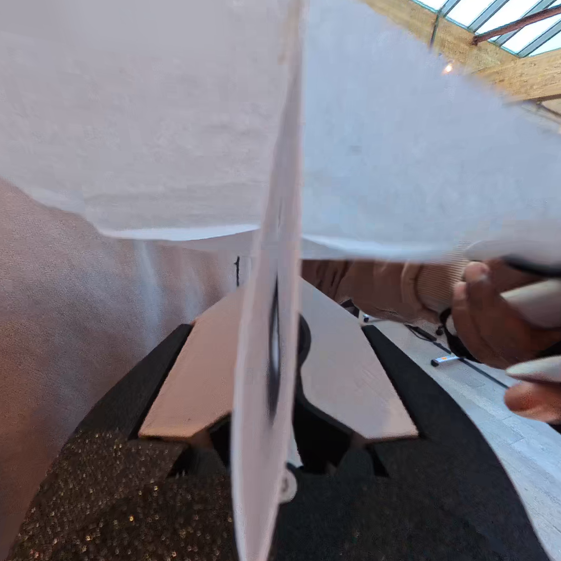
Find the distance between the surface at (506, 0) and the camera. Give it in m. 4.901 metres
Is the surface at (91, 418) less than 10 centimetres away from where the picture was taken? Yes
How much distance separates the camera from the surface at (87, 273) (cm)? 13.4 centimetres
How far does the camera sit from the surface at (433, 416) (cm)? 6.6 centimetres
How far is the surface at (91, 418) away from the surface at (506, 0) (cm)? 746.9 centimetres
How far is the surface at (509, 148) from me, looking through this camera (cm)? 8.7 centimetres
